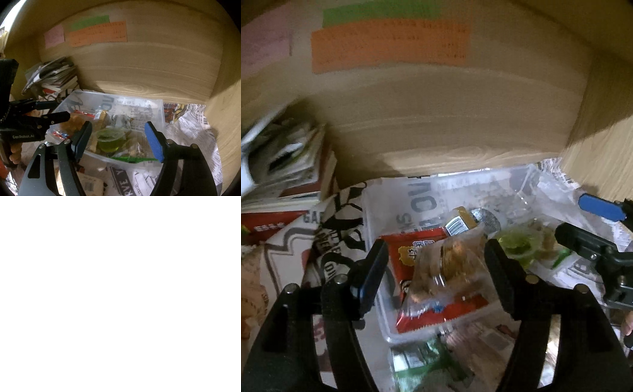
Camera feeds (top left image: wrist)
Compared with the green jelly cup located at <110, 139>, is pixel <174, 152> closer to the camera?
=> yes
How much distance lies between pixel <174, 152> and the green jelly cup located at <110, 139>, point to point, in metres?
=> 0.122 metres
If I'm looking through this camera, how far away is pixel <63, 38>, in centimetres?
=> 25.2 centimetres
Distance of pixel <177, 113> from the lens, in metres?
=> 0.260 metres
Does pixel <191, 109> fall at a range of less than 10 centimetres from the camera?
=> no
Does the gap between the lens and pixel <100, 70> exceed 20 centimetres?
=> yes
